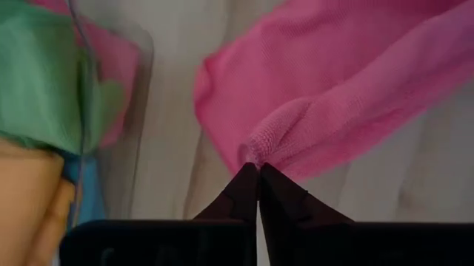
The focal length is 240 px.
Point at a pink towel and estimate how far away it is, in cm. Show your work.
Location: (341, 65)
Edge pixels: (195, 89), (454, 89)
Size in the image = 454 - 195 = 259 px
Physical size ≈ 20.7 cm
Distance from the camera = focal length * physical size / size in the image = 240 * 20.7 / 259 = 19.2 cm
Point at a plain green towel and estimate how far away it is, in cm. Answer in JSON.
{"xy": [41, 55], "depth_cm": 14.4}
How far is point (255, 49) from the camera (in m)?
0.204
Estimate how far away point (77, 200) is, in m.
0.200
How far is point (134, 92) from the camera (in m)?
0.234
